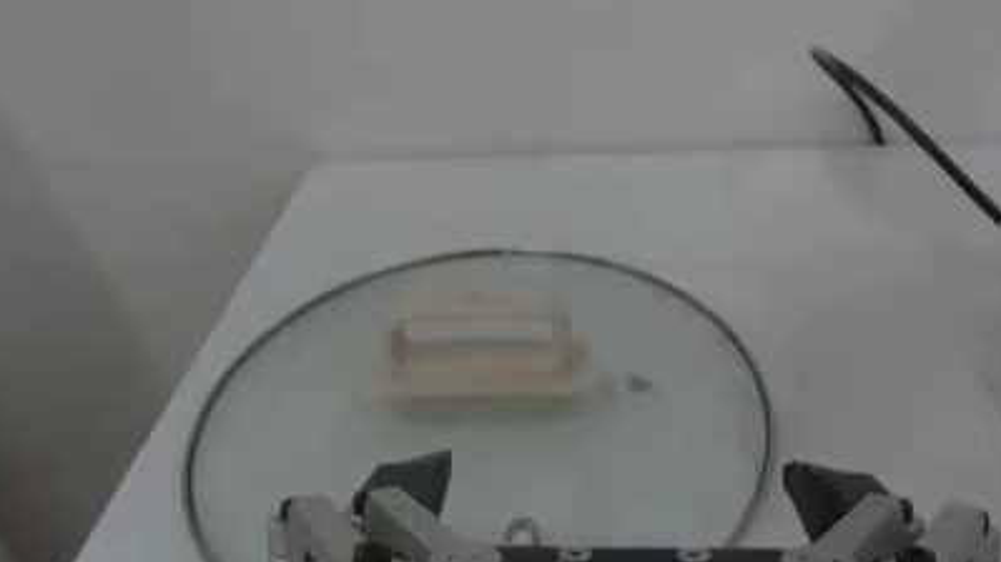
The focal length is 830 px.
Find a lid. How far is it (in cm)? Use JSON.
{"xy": [535, 362], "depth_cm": 37.7}
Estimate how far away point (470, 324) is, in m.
0.38
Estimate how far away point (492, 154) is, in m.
0.64
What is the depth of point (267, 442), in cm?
38.8
